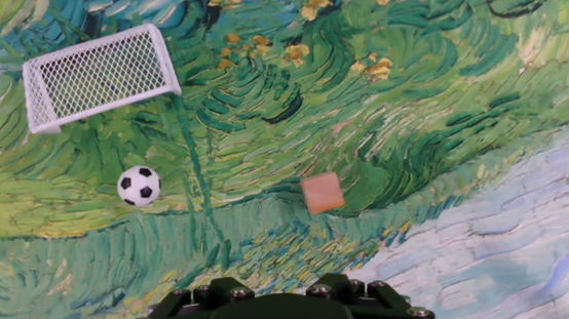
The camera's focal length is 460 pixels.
Depth of the spot at <14, 205> from the viewer (centimetres)? No need to be exact. Just the number. 41
Say the depth of the spot at <530, 70>. Report lengths in centimetres. No need to be exact. Just the number. 44
How far is the spot at <169, 128> from where the picture was taken (centimetres)? No need to be exact. Just the number. 42
Compute the depth of the spot at <369, 148> in camera coordinates. Report lengths in centimetres. No need to be exact. Just the number. 43
Compute the depth of the spot at <83, 54> in camera coordinates. Report lengths in centimetres. No need to be exact. Just the number. 40
what depth is the spot at <533, 165> at
Report lengths in centimetres. No need to be exact. Just the number. 45
How far away does the spot at <150, 119> sit from the point where this was shot (centimetres)? No need to be exact. Just the number. 42
The spot at <530, 70> and the spot at <369, 148>: distance (centimetres)? No need to be exact. Just the number. 17
